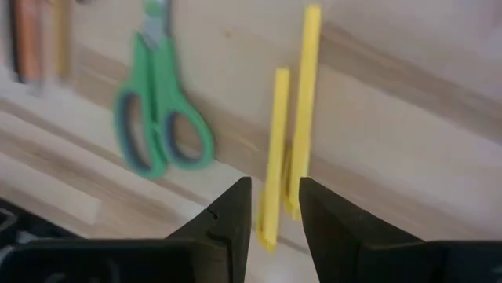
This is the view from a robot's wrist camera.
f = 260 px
> Which half of the photo should I crop off to remove the green-handled scissors, right or left?
Left.
> Does the right side of the frame lie nearer to the green-handled scissors than the left side does?
No.
